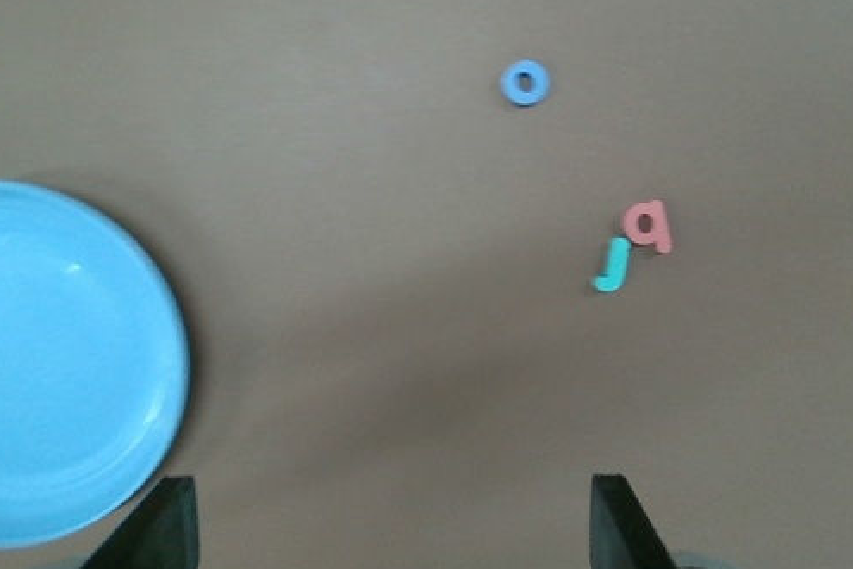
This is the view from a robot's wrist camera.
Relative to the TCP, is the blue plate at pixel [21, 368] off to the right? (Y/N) N
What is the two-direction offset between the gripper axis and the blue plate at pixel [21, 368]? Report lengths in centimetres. left by 22.3, then down by 2.9
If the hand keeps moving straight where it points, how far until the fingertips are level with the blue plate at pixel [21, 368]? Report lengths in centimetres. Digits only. 20.4
